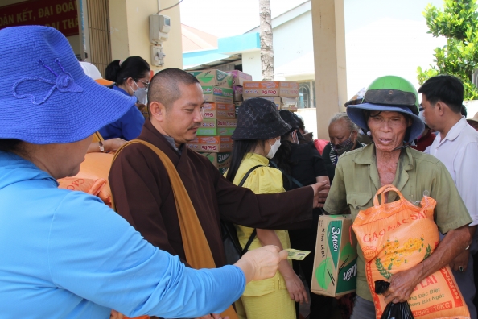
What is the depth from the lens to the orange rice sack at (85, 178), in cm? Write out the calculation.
Opposite edges: (57, 181), (108, 181)
True size parallel to the image plane ≈ 23.5 cm
Apparent size = 108 - 57 = 51 px
Focal length ≈ 460 px
Distance from the camera = focal length * true size / apparent size = 460 * 23.5 / 51 = 212.0 cm
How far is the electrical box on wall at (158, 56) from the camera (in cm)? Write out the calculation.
Opposite edges: (157, 44), (158, 66)
True size parallel to the image plane ≈ 32.7 cm
Apparent size = sqrt((158 - 157)^2 + (66 - 44)^2) = 22 px
Distance from the camera = focal length * true size / apparent size = 460 * 32.7 / 22 = 683.7 cm
